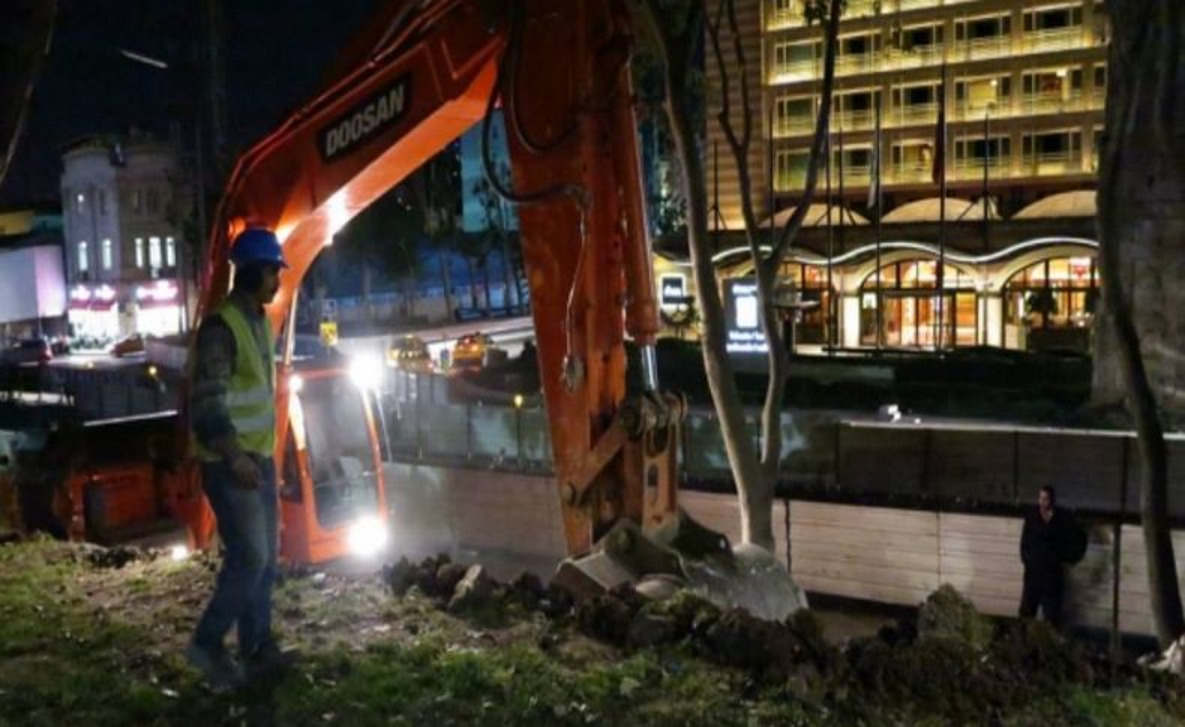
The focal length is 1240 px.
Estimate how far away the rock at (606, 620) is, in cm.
655.9
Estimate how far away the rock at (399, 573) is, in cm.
793.4
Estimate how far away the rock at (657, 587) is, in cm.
675.0
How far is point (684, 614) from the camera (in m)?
6.453
